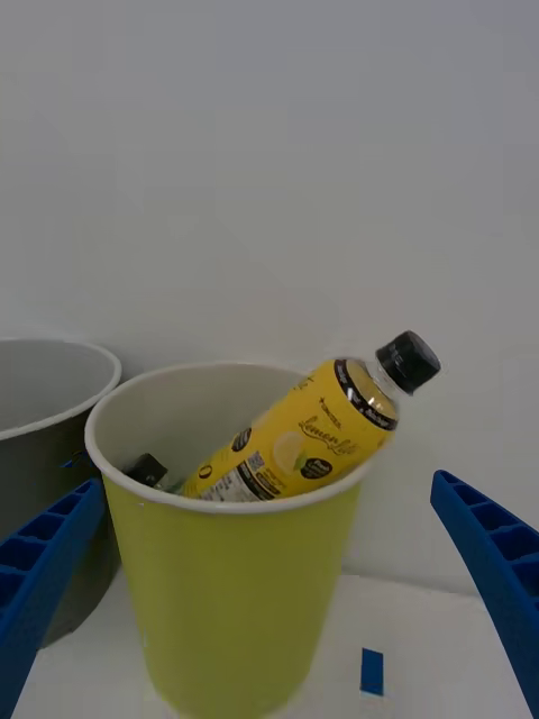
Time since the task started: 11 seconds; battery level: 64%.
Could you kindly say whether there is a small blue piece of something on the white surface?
Yes, there is a small blue rectangular piece on the white surface.
What's the camera depth reading for the bottle located at (303, 431)?
10.2 inches
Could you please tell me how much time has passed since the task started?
11 seconds.
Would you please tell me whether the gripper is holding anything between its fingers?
No, it isn't.
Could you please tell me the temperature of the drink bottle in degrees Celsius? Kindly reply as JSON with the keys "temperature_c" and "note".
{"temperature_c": null, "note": "Sorry, the temperature can't be determined from a photo."}
